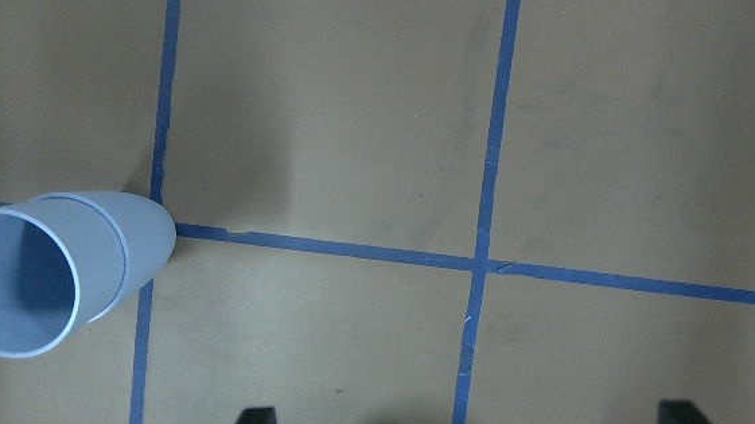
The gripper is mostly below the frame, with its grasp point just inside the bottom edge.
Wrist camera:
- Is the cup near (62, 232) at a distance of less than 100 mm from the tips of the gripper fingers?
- no
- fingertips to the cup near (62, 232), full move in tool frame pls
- 191 mm left / 20 mm up / 158 mm forward
